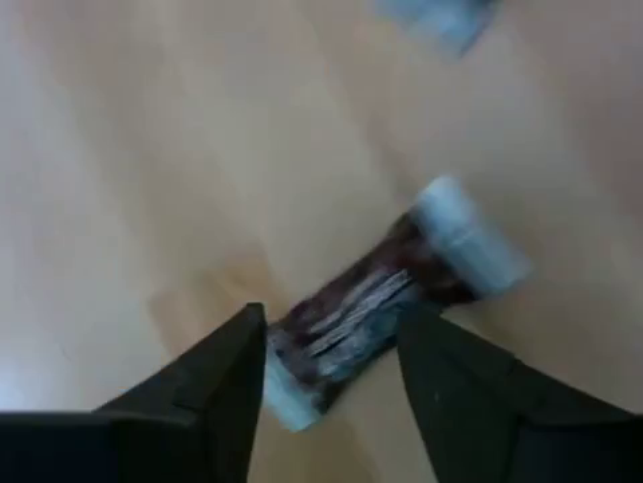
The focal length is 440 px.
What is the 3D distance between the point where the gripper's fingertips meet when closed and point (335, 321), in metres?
0.016

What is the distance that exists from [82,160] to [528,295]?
0.476 ft

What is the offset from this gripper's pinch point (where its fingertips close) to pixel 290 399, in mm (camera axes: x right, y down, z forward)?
(-12, 27, 18)

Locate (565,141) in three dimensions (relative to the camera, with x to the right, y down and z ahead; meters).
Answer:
(0.066, -0.027, 0.121)

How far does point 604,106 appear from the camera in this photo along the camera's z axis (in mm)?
120

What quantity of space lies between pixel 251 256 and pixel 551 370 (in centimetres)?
9.0

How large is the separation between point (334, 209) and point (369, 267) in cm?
2.0

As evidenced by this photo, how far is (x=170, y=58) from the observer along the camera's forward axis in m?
0.137

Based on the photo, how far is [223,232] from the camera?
13.4cm

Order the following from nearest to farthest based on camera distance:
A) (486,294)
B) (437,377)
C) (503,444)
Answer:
1. (503,444)
2. (437,377)
3. (486,294)

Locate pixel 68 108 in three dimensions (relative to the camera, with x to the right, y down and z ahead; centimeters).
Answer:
(-8.6, -4.5, 14.2)

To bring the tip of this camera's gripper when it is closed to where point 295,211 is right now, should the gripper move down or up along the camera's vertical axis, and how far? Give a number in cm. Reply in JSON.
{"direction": "up", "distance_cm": 2.9}

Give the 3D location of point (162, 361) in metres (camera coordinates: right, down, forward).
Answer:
(-0.051, 0.039, 0.136)

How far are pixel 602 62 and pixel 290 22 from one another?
8.7 centimetres

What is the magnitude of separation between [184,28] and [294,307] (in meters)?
0.095

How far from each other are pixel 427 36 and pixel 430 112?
0.021 meters

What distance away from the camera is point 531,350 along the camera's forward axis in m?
0.122

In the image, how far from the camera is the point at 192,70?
13.6 centimetres

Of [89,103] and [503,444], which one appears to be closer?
[503,444]

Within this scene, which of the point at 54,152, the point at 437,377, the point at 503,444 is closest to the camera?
the point at 503,444

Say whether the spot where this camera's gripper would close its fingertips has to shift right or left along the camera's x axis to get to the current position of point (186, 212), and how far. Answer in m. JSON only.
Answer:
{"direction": "left", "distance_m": 0.046}

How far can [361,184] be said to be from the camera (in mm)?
129

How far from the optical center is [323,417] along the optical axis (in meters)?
0.129

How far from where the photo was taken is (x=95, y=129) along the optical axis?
14.1 centimetres

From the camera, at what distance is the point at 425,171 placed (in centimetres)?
12.6

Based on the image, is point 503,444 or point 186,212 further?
point 186,212

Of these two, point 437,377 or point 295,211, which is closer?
point 437,377
